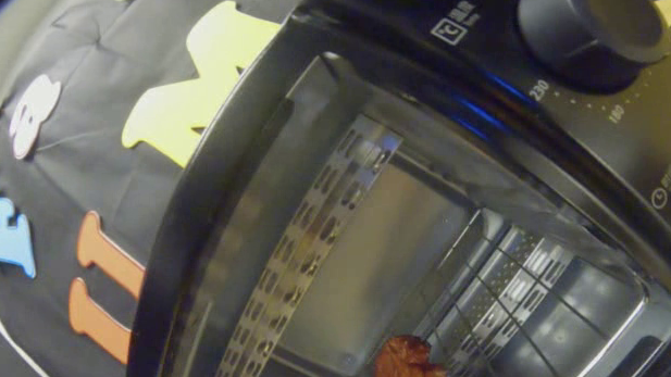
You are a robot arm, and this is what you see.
Give me the range from the camera to the knobs at [591, 29]. Use millimetres. Answer: 48 mm.
How far is point [387, 243] beyond point [422, 116] as seen from the camera (millimetres)? Answer: 219 mm.
Out of the toaster oven at [417, 218] and point [543, 123], which one is the farther away? Answer: The toaster oven at [417, 218].
